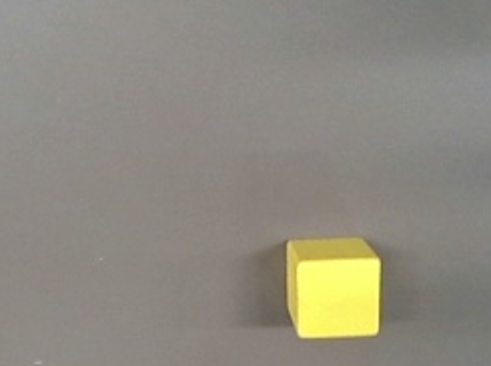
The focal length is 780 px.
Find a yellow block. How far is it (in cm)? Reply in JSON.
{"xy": [333, 287], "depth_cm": 46.2}
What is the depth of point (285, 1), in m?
0.463
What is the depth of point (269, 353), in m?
0.530
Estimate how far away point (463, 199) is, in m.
0.493
